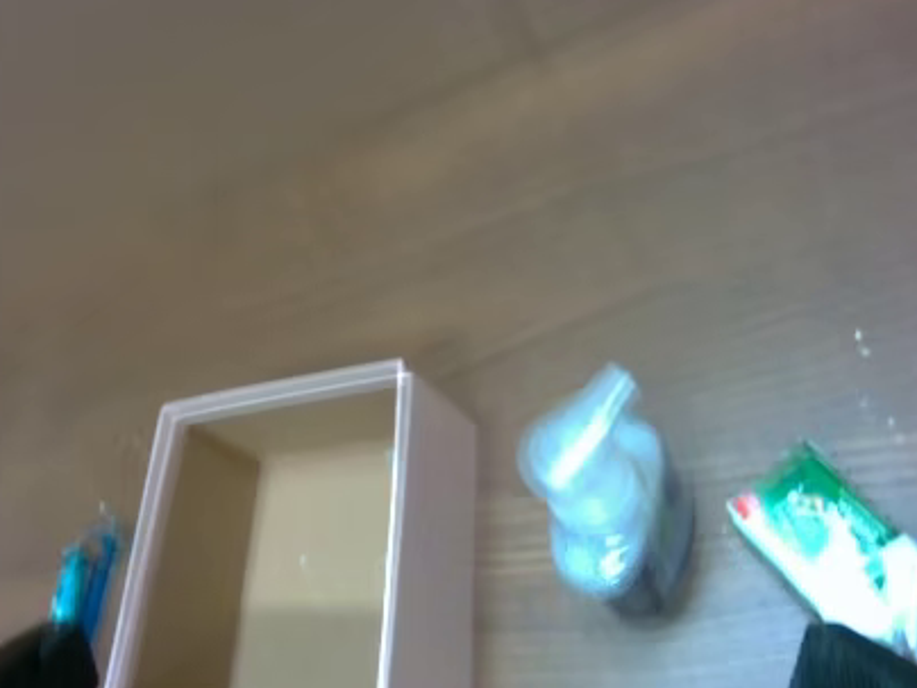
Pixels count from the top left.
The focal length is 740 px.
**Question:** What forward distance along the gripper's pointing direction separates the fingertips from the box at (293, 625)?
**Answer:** Approx. 0.320 m.

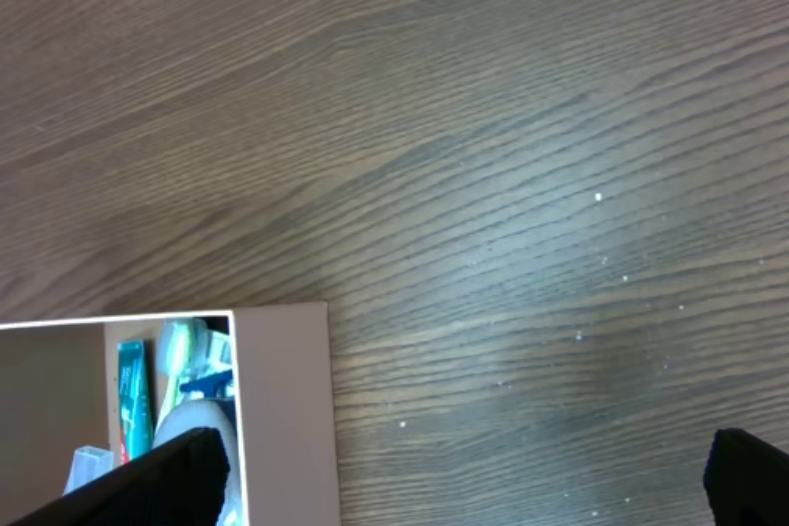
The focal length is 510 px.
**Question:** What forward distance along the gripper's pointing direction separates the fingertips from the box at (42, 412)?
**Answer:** Approx. 0.198 m.

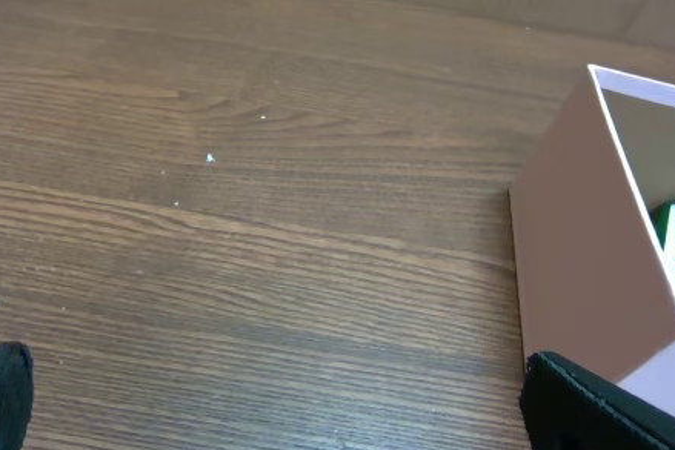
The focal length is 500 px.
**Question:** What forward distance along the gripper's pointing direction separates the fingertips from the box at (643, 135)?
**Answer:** Approx. 0.218 m.

